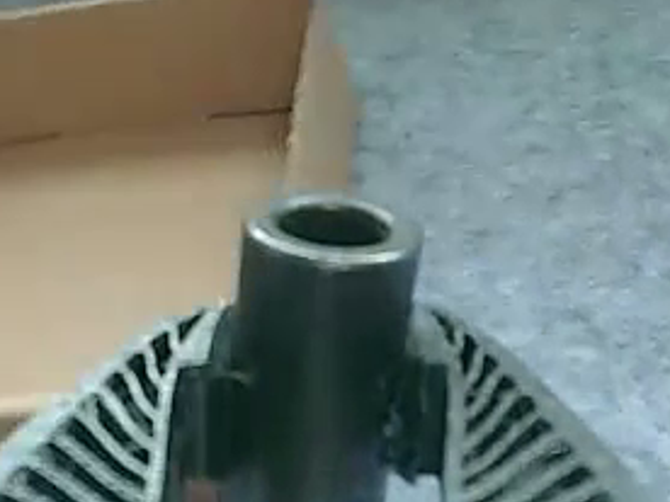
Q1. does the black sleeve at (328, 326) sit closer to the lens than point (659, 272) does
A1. Yes

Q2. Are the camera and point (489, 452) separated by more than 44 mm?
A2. Yes

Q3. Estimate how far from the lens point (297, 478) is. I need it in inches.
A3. Maybe 4.4 in.

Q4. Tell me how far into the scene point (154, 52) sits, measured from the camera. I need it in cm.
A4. I'd estimate 34.1 cm.

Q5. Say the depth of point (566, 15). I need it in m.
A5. Close to 0.355 m.

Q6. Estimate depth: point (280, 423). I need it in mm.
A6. Maybe 111 mm.

